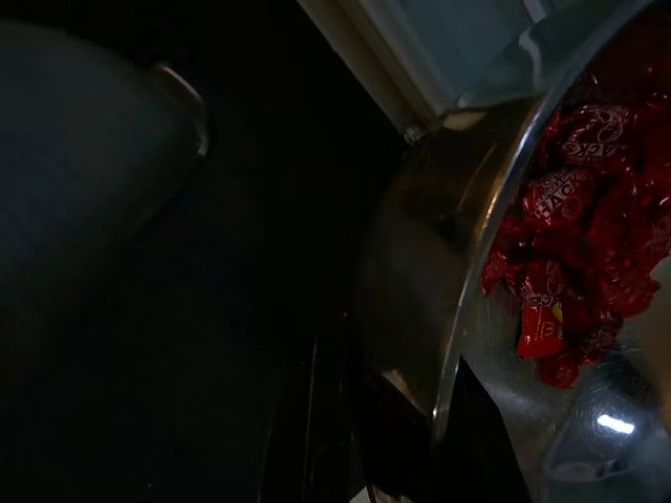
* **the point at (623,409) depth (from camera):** 0.18 m.
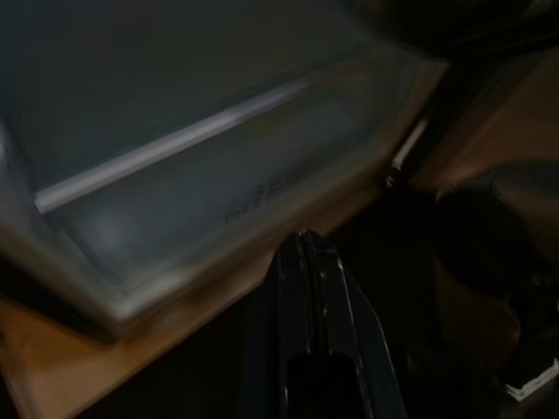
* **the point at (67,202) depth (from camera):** 0.21 m.
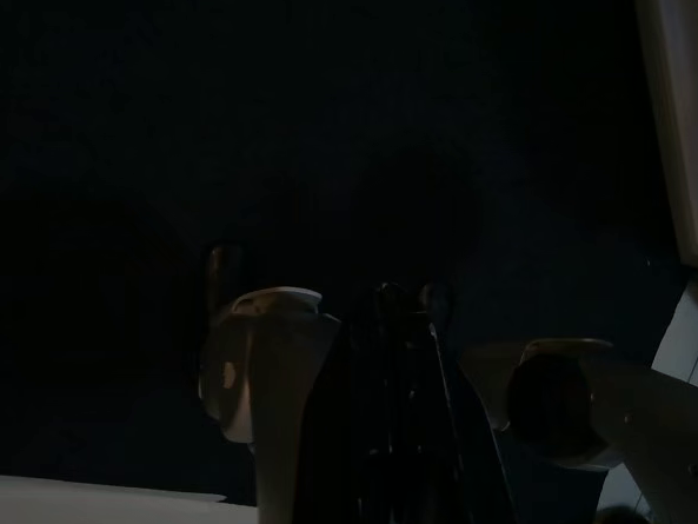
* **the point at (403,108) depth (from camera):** 0.64 m.
